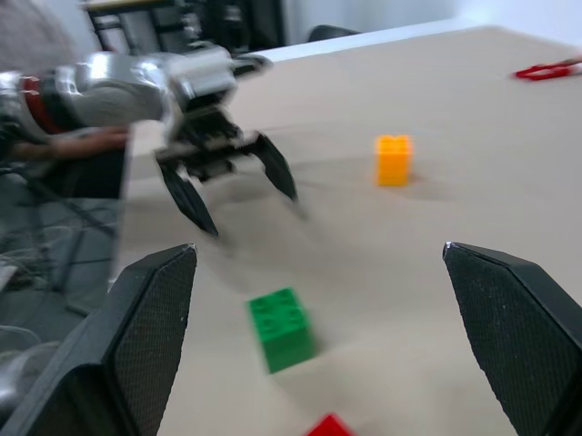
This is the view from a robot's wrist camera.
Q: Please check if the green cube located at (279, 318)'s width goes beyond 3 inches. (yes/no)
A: No.
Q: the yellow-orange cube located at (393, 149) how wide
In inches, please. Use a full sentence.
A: The yellow-orange cube located at (393, 149) measures 1.2 inches across.
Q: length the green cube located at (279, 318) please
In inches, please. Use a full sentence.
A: At full length, the green cube located at (279, 318) measures close to 1.7 inches.
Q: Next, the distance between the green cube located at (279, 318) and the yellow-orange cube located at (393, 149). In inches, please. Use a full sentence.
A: A straight line from the green cube located at (279, 318) to the yellow-orange cube located at (393, 149) would be 8.2 inches long.
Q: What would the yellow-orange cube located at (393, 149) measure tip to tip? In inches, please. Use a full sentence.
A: From one end to the other, the yellow-orange cube located at (393, 149) is roughly 1.9 inches.
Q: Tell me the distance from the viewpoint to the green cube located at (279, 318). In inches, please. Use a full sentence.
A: The picture puts the green cube located at (279, 318) at a depth of 8.1 inches.
